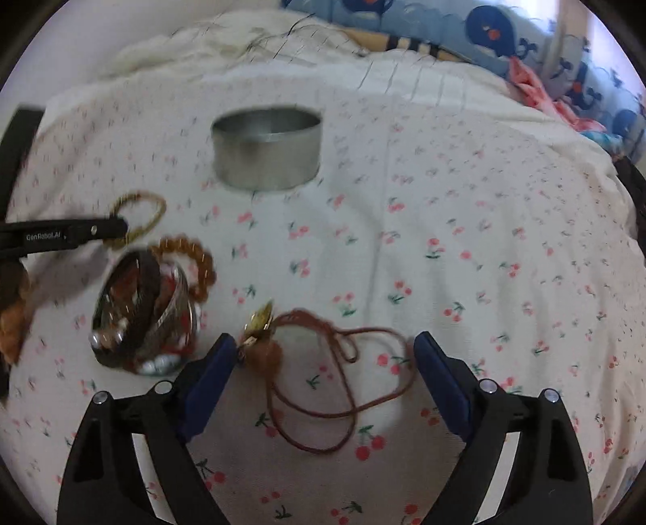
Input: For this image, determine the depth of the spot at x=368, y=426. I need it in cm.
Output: I'd say 9.3 centimeters.
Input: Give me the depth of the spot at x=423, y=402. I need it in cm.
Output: It's roughly 9.8 centimeters from the lens.
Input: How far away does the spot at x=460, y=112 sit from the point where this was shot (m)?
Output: The depth is 0.318 meters.
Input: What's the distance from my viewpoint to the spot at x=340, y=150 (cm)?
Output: 22.7 centimeters.
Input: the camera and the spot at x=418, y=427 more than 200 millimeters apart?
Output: No.
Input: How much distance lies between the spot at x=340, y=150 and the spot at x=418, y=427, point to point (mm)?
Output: Estimated: 236 millimeters.
